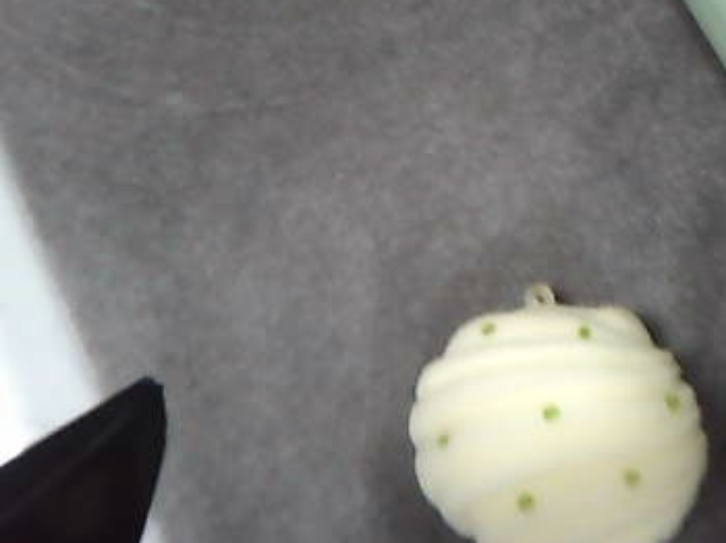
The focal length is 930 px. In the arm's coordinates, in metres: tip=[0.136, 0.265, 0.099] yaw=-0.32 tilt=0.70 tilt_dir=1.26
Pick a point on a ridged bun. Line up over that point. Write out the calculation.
Ridged bun: at (561, 440)
Spot straight below the gripper: (452, 435)
Gap right in the picture ≈ 0.019 m
Gap up in the picture ≈ -0.001 m
Picture right, in the arm's axes = (cos(yaw), sin(yaw)) = (cos(-0.32), sin(-0.32)) = (0.949, -0.315)
Picture up, in the arm's axes = (-sin(yaw), cos(yaw)) = (0.315, 0.949)
Move = gap right × picture right + gap up × picture up = 0.019 × (0.949, -0.315) + (-0.001) × (0.315, 0.949) = (0.018, -0.007) m
Goal = tip + move = (0.136, 0.265) + (0.018, -0.007) = (0.154, 0.258) m
Length of the move = √(0.018² + (-0.007)²) = 0.019 m
Lined up before moving (within 0.02 m)? 0.019 < 0.02, so yes
